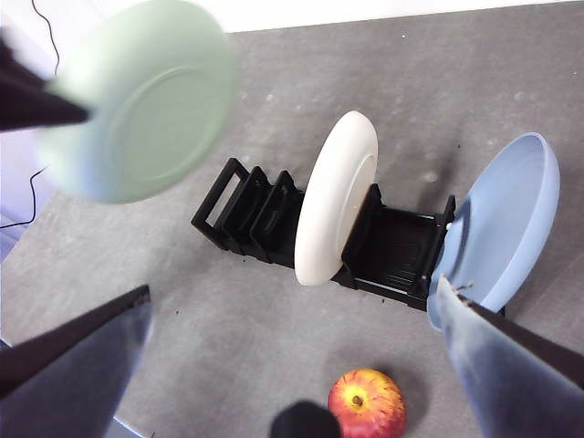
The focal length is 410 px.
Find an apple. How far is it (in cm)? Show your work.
Pixel: (366, 401)
Edges: (328, 403), (403, 403)
Apparent span = 403 - 328 = 75 px
True span ~ 7.1 cm
Distance = focal length * true span / apparent span = 410 * 7.1 / 75 = 38.8 cm
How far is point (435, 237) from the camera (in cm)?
47.6
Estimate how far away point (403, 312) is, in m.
0.474
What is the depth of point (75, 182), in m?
0.278
